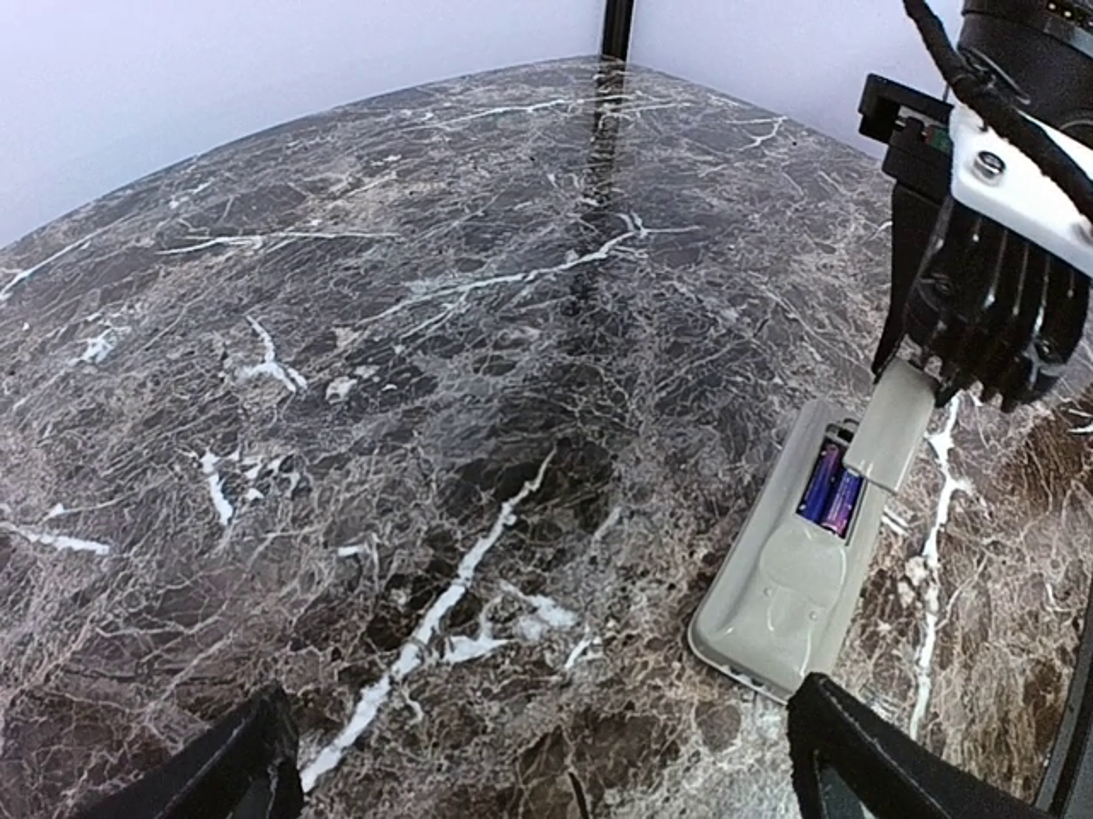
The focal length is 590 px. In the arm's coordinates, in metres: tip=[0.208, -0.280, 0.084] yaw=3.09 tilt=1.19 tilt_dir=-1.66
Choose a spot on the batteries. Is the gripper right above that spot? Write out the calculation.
Batteries: at (834, 492)
Going straight down, the gripper lands at: (525, 781)
Offset right in the image ≈ 0.114 m
Offset up in the image ≈ 0.090 m
Image right, in the arm's axes = (cos(yaw), sin(yaw)) = (cos(3.09), sin(3.09)) = (-0.999, 0.052)
Image up, in the arm's axes = (-sin(yaw), cos(yaw)) = (-0.052, -0.999)
Move = offset right × image right + offset up × image up = 0.114 × (-0.999, 0.052) + 0.090 × (-0.052, -0.999) = (-0.119, -0.084) m
New position = tip + move = (0.208, -0.280) + (-0.119, -0.084) = (0.089, -0.364) m
Length of the move = √((-0.119)² + (-0.084)²) = 0.146 m
Lined up (within 0.02 m)? 0.146 ≥ 0.02, so no
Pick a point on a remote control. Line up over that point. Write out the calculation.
Remote control: at (788, 589)
Going straight down, the gripper lands at: (525, 781)
Offset right in the image ≈ 0.082 m
Offset up in the image ≈ 0.051 m
Image right, in the arm's axes = (cos(yaw), sin(yaw)) = (cos(3.09), sin(3.09)) = (-0.999, 0.052)
Image up, in the arm's axes = (-sin(yaw), cos(yaw)) = (-0.052, -0.999)
Move = offset right × image right + offset up × image up = 0.082 × (-0.999, 0.052) + 0.051 × (-0.052, -0.999) = (-0.085, -0.047) m
New position = tip + move = (0.208, -0.280) + (-0.085, -0.047) = (0.123, -0.327) m
Length of the move = √((-0.085)² + (-0.047)²) = 0.097 m
Lined up already (within 0.02 m)? 0.097 ≥ 0.02, so no
